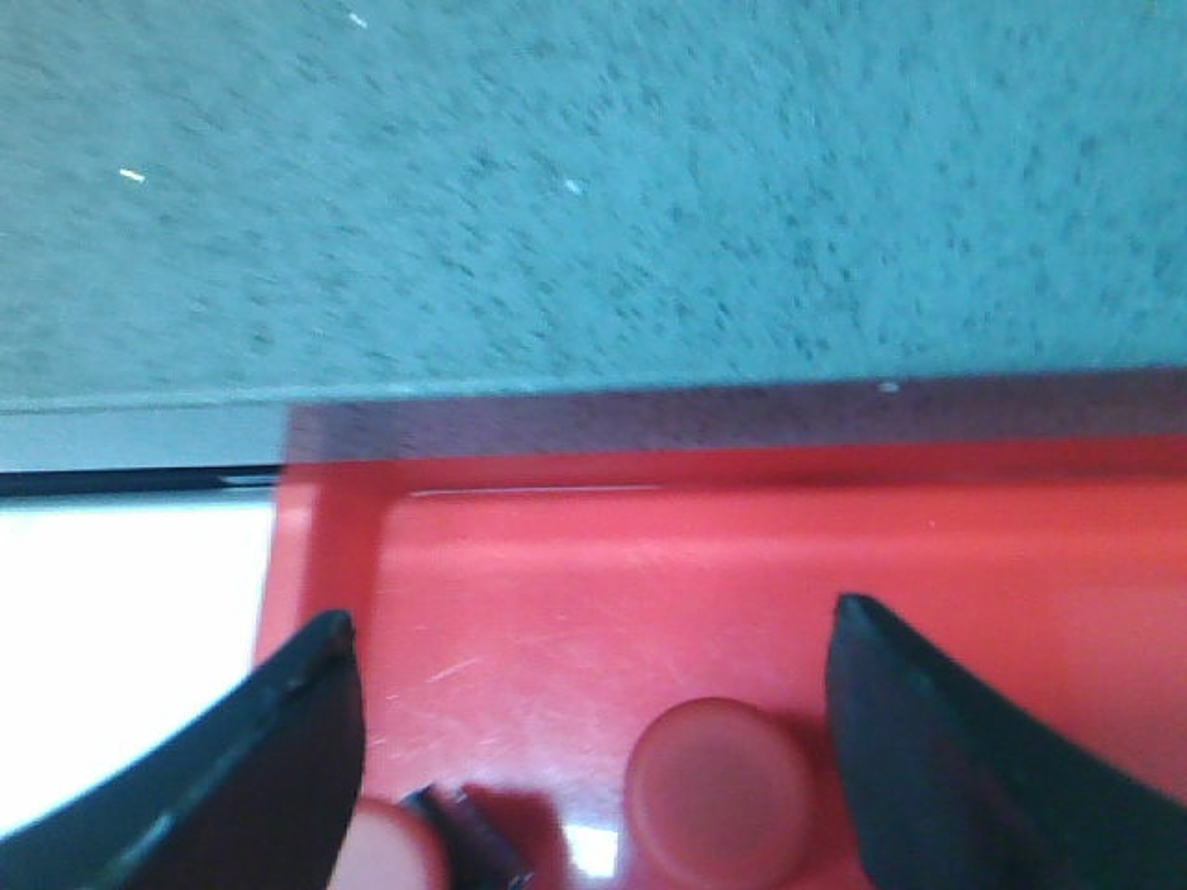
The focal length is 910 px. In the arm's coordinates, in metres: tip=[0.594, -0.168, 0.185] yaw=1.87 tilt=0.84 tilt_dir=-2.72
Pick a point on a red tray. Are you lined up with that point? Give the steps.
Red tray: pixel (542, 601)
Spot straight below the gripper: (662, 756)
Gap right in the picture ≈ -0.039 m
Gap up in the picture ≈ 0.054 m
Picture right, in the arm's axes = (cos(yaw), sin(yaw)) = (cos(1.87), sin(1.87)) = (-0.295, 0.956)
Picture up, in the arm's axes = (-sin(yaw), cos(yaw)) = (-0.956, -0.295)
Move = gap right × picture right + gap up × picture up = -0.039 × (-0.295, 0.956) + 0.054 × (-0.956, -0.295) = (-0.040, -0.053) m
Goal = tip + move = (0.594, -0.168) + (-0.040, -0.053) = (0.554, -0.221) m
Distance to move = √((-0.040)² + (-0.053)²) = 0.066 m
Lined up (within 0.02 m)? 0.066 ≥ 0.02, so no
